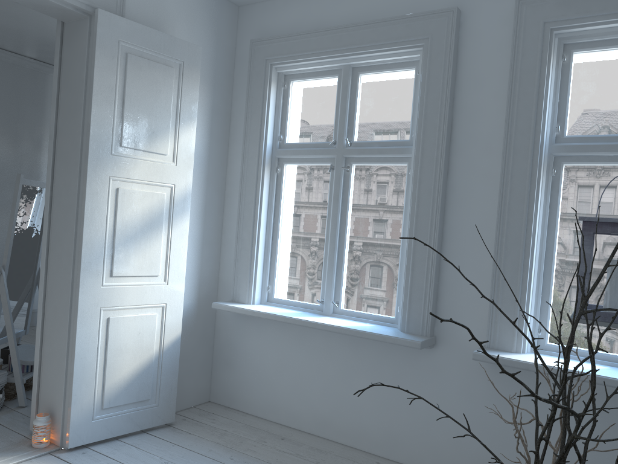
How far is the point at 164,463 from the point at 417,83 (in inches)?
98.2

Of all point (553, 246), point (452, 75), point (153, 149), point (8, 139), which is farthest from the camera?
point (8, 139)

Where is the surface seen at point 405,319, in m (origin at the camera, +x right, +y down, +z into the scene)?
(0.54, 0.44, 2.99)

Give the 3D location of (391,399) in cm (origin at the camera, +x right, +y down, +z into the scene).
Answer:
(48, 91, 309)

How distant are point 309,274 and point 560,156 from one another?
1.63m

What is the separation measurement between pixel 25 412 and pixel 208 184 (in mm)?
1852

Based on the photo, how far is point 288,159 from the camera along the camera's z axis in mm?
3588

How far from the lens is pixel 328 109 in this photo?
11.3 feet

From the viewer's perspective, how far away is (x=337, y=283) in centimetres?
336

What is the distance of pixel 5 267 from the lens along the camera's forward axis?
344cm

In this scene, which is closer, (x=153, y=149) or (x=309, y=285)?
(x=153, y=149)

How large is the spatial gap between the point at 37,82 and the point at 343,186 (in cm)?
409

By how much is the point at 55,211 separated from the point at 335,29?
6.40 ft

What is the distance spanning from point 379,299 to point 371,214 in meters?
0.52

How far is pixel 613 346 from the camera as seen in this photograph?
2566 millimetres

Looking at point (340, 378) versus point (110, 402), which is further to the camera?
point (340, 378)

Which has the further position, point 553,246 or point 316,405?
point 316,405

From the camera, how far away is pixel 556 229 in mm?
2691

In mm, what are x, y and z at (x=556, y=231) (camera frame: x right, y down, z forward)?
(1243, -51, 2691)

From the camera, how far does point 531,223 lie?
2.65m

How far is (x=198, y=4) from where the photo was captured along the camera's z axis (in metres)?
3.46

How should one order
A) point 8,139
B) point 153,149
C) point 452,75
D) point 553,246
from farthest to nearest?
point 8,139 → point 153,149 → point 452,75 → point 553,246

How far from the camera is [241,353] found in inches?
146
